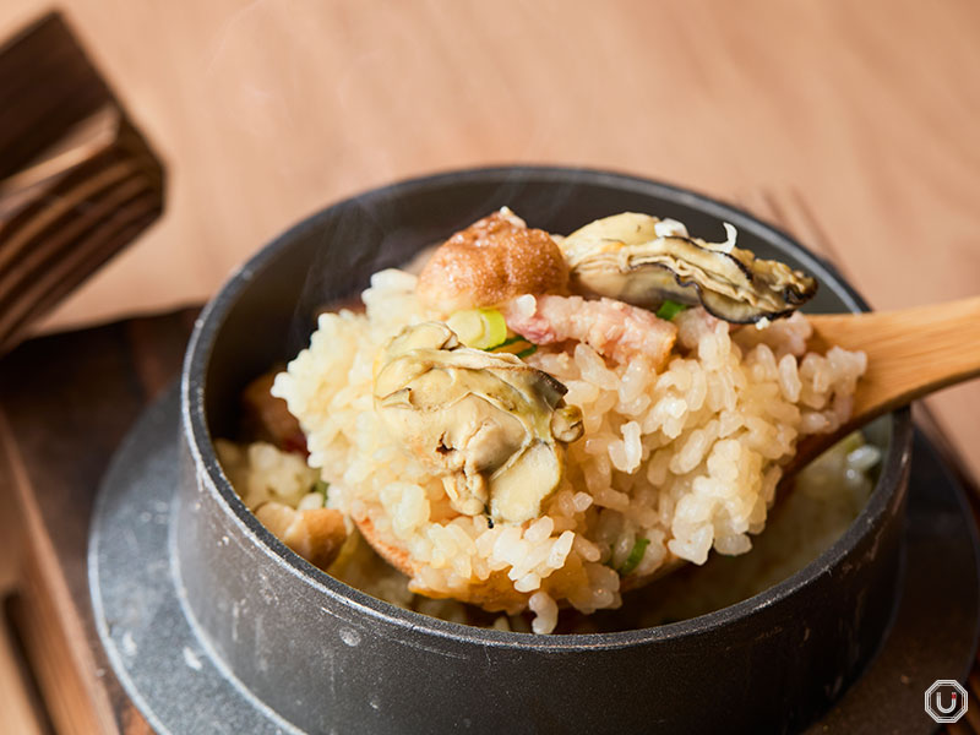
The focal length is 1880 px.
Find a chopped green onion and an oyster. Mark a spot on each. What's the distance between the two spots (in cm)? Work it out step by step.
Chopped green onion: pixel (479, 327), depth: about 34.1 cm
Oyster: pixel (679, 268), depth: about 34.3 cm
Offset across the image: about 3.8 cm
Depth offset = 34.3 - 34.1 = 0.2 cm
Straight-line distance = sqrt(offset across the image^2 + depth offset^2) = sqrt(3.8^2 + 0.2^2) = 3.8 cm
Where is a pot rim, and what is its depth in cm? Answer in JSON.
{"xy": [489, 635], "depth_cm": 31.8}
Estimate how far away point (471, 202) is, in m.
0.413
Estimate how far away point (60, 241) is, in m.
0.441
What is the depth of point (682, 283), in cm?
34.4
